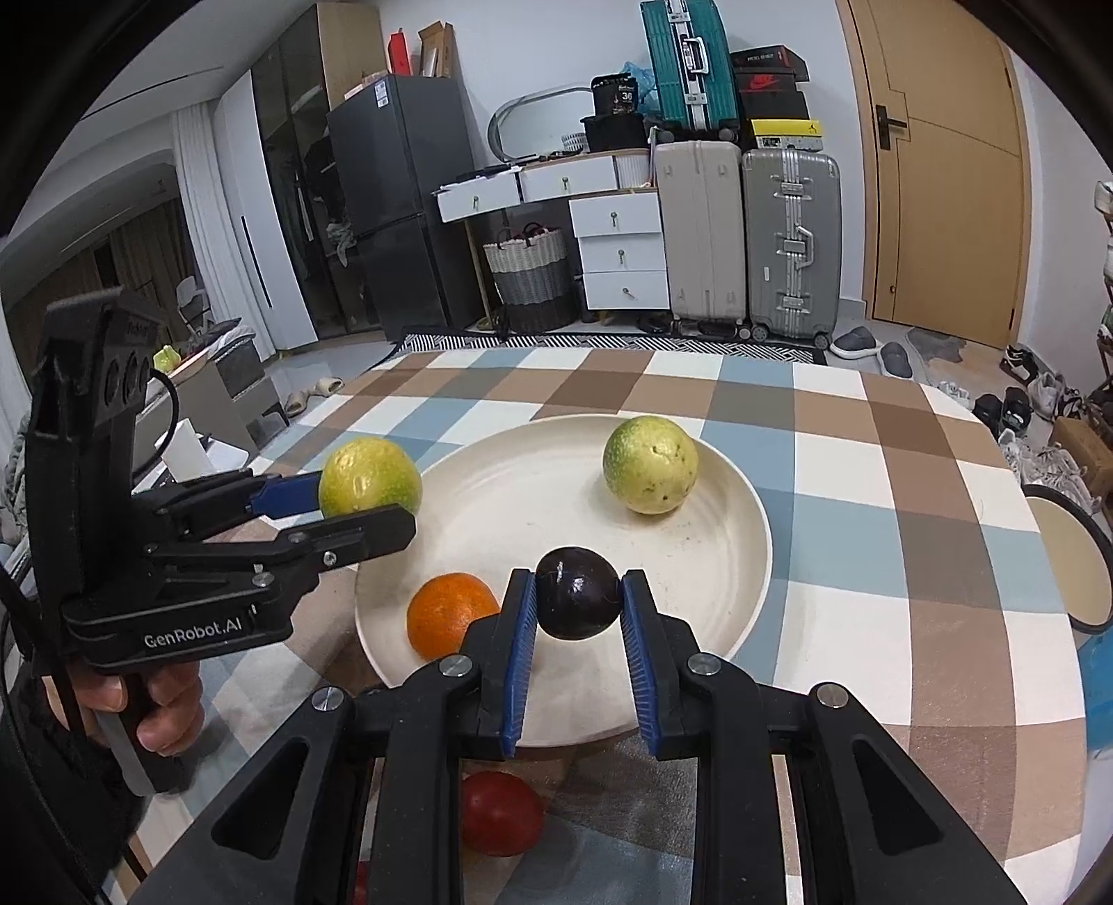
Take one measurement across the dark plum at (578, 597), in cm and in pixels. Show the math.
Physical size ≈ 2.6 cm
Edge pixels: (576, 547), (581, 640)
Apparent size = √((581 - 576)² + (640 - 547)²) = 93 px
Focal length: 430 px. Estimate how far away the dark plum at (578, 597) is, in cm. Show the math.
Depth = focal length · physical size / apparent size = 430 · 2.6 / 93 = 12.0 cm
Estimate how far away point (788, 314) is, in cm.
131.4
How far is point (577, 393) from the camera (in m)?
0.353
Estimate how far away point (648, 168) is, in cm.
123.7
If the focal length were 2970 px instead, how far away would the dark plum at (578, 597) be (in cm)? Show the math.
Depth = focal length · physical size / apparent size = 2970 · 2.6 / 93 = 83.0 cm
